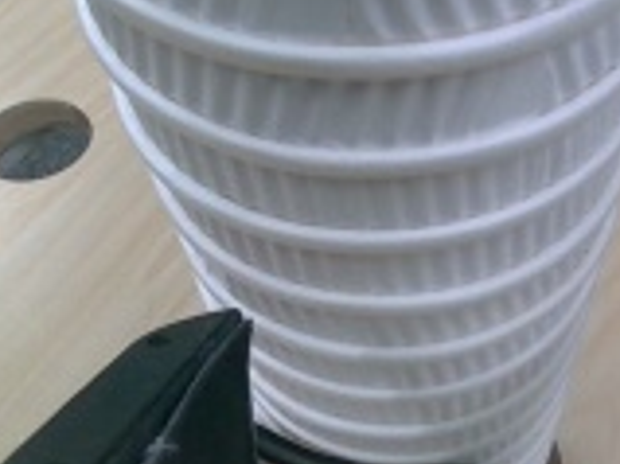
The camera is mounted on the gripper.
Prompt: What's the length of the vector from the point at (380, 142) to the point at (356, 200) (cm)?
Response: 1.0

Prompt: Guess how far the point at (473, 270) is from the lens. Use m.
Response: 0.115

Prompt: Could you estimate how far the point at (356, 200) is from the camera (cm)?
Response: 10.4

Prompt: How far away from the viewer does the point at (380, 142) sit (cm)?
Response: 9.7

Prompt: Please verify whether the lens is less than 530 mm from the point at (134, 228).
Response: Yep.

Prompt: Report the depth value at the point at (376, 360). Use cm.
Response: 13.1

